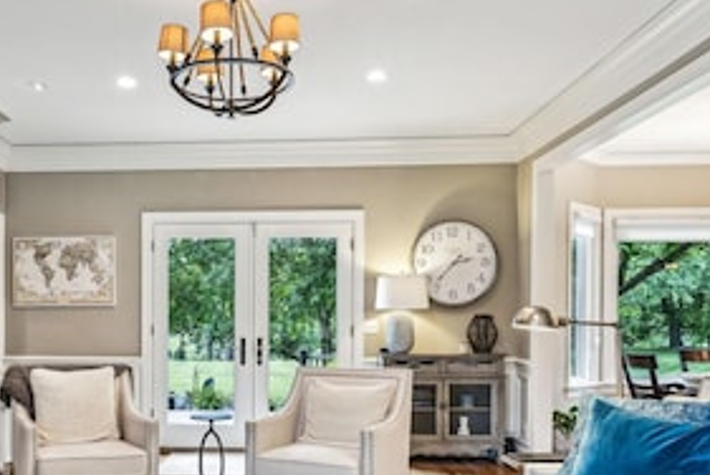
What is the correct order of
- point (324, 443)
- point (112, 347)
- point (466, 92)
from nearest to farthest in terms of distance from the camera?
point (324, 443) → point (466, 92) → point (112, 347)

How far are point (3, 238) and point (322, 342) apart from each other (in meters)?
2.96

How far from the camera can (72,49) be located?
173 inches

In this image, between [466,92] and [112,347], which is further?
[112,347]

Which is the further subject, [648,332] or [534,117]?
[648,332]

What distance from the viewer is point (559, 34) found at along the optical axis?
4.54 m

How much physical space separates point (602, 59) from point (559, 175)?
2111 millimetres

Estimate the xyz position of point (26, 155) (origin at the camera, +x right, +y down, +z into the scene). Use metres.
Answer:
(-2.89, -0.72, 6.67)

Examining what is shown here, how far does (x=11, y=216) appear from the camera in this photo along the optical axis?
21.9 feet

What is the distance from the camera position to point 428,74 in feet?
16.8

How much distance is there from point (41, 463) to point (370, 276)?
3587 mm

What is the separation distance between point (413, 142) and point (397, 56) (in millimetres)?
2093

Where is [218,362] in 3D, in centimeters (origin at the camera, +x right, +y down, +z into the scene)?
(-120, 109, 661)

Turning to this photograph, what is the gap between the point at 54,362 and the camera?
6.00m

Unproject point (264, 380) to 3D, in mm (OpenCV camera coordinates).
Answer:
(-795, 1236, 6597)

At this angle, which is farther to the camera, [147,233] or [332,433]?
[147,233]

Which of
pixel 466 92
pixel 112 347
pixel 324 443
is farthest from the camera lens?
pixel 112 347

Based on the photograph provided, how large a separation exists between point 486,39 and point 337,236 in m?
2.62

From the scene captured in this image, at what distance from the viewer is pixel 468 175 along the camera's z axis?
273 inches

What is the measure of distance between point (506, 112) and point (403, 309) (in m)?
1.72

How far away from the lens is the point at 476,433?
6.47m

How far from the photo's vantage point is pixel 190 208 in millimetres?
6757

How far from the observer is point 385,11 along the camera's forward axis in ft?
13.4
